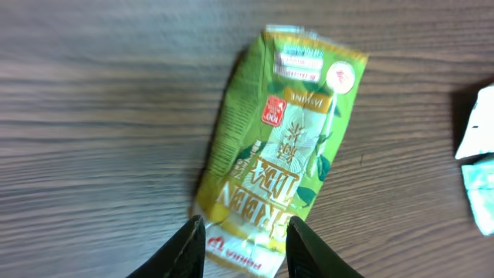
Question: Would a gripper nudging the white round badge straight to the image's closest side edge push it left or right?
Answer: Right.

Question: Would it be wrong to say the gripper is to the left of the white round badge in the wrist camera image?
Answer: No.

